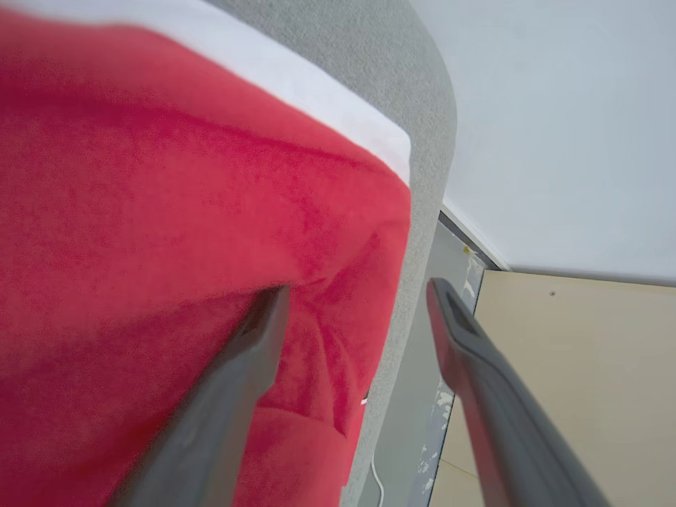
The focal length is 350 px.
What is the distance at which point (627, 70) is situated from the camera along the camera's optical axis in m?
0.355

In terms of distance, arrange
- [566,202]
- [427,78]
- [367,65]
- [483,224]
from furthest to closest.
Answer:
[483,224] > [566,202] > [427,78] > [367,65]

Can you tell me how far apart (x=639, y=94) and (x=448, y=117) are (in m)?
0.272

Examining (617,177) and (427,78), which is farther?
(617,177)

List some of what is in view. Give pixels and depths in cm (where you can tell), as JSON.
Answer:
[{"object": "beige floor", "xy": [657, 381]}, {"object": "white wall", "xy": [622, 126], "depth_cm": 41.7}, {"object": "garment", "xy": [130, 232]}]

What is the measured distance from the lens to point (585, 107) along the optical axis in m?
0.414

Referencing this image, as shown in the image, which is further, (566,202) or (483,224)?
(483,224)

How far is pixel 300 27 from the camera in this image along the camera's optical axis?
18.1cm

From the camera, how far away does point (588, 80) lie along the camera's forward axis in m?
0.383

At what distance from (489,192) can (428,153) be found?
1.418ft

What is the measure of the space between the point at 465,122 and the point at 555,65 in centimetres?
14.1

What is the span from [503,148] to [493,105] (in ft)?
0.293

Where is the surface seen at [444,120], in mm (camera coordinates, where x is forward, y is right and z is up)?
(291, 90, 112)

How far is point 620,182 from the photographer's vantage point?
1.639 feet

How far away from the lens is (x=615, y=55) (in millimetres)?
347

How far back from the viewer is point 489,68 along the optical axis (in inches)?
16.39

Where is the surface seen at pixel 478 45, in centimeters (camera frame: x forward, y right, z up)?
(39.6, 16.1, 23.9)

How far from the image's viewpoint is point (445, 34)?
39.9 cm
